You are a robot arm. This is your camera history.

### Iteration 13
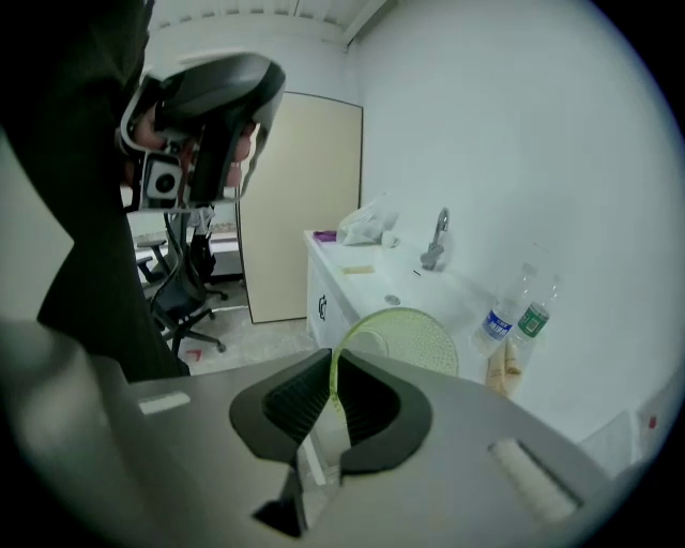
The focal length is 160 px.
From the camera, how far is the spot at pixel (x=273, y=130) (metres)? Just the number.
0.868
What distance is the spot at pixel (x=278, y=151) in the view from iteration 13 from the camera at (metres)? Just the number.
0.934

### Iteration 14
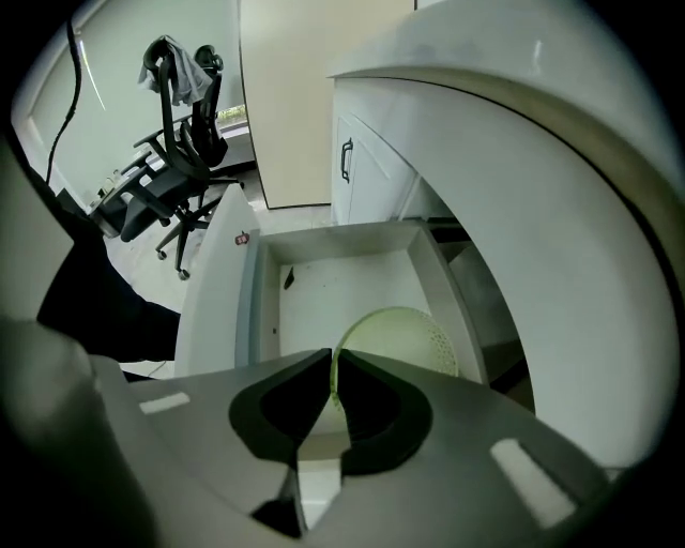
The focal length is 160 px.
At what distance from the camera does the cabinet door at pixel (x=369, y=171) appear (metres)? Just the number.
0.297
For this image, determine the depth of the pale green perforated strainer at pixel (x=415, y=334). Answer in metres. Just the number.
0.124

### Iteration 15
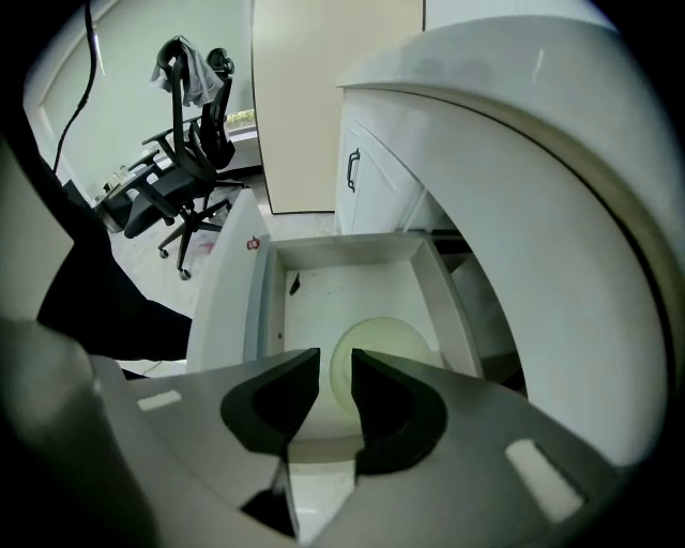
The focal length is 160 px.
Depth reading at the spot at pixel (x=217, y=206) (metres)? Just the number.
1.018
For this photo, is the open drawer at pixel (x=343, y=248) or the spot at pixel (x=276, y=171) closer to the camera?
open drawer at pixel (x=343, y=248)
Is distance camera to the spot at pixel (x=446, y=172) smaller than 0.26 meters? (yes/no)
Yes.
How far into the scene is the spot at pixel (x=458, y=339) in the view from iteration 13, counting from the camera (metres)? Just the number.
0.366
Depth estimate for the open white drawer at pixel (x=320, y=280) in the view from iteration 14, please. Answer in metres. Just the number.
0.238
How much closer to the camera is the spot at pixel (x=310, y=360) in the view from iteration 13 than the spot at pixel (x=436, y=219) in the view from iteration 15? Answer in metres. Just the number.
0.145
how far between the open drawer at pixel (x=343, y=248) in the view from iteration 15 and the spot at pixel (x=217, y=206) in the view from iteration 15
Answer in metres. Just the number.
1.317
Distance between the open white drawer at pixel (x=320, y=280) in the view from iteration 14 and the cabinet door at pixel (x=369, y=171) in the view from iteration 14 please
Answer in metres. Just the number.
0.244
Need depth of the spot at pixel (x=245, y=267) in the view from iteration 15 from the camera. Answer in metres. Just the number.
0.148
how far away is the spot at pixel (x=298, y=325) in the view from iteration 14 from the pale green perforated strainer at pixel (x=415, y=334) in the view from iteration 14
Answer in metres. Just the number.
0.147
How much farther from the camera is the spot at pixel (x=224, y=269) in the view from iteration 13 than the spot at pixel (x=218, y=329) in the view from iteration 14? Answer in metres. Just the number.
1.527
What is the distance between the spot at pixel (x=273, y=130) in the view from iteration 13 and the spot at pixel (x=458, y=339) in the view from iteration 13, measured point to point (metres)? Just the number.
1.509
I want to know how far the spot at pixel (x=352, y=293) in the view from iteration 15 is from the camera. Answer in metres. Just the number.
0.240
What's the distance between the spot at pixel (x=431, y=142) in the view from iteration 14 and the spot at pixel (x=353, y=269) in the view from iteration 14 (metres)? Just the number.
0.190
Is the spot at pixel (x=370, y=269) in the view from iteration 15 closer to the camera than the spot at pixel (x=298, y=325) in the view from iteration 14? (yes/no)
No.
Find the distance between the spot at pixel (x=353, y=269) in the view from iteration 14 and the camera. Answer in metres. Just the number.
0.247
